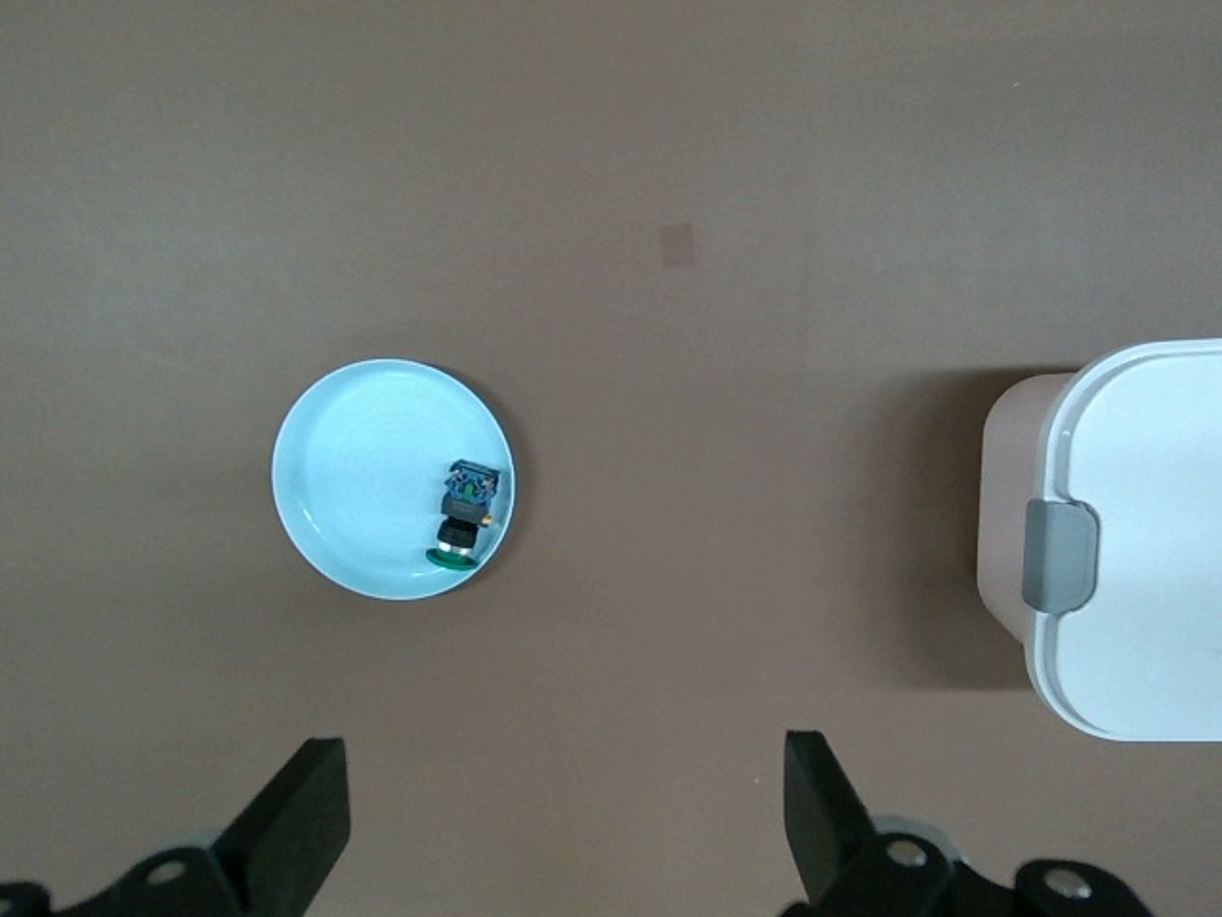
the light blue plate @ 371,440 est. width: 18.2 centimetres.
